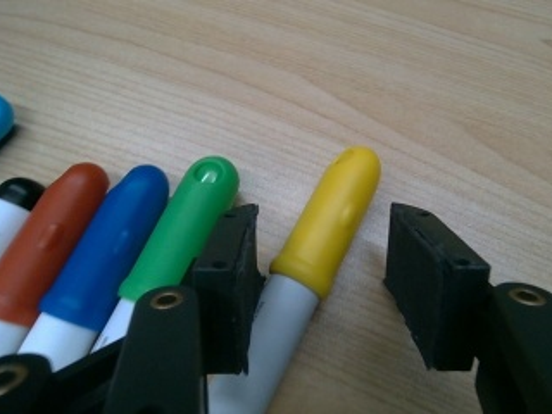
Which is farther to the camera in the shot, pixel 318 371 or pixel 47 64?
pixel 47 64

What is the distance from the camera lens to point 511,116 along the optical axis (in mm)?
132

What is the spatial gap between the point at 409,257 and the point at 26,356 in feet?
0.231

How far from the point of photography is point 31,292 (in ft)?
0.315

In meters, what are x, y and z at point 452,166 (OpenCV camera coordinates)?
(0.060, -0.014, 0.124)

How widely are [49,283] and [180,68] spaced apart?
9.0 centimetres

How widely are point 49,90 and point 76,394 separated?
0.123 meters

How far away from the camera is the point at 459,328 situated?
0.068m

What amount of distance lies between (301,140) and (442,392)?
0.286 feet

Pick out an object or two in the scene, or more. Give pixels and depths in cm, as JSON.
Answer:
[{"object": "yellow marker", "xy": [328, 226], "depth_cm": 10.4}, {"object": "green marker", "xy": [183, 226], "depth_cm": 10.1}]

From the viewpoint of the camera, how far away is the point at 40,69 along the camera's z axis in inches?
5.78

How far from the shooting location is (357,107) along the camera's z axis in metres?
0.136

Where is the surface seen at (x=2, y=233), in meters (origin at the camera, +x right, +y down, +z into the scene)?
(-0.074, 0.007, 0.104)

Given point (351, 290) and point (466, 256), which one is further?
point (351, 290)

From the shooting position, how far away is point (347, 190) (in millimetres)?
108

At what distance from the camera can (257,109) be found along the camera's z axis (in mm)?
136

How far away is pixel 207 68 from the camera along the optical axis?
0.145m
